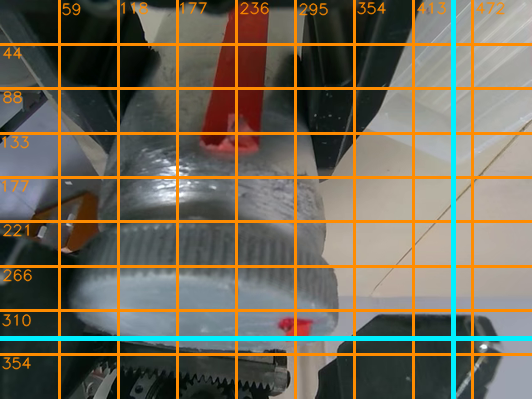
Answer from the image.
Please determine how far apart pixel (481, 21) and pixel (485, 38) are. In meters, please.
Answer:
about 0.014 metres
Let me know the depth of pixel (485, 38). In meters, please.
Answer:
about 0.210 metres
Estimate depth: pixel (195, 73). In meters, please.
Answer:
about 0.063 metres
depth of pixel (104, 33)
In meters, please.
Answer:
about 0.065 metres
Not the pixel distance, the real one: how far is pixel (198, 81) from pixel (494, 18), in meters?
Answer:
about 0.226 metres
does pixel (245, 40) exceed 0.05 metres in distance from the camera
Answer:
yes
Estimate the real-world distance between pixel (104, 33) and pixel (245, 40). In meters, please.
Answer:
about 0.028 metres
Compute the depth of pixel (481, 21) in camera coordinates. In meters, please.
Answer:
about 0.201 metres
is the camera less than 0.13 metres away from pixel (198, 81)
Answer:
yes
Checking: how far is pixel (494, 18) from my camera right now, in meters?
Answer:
about 0.201 metres
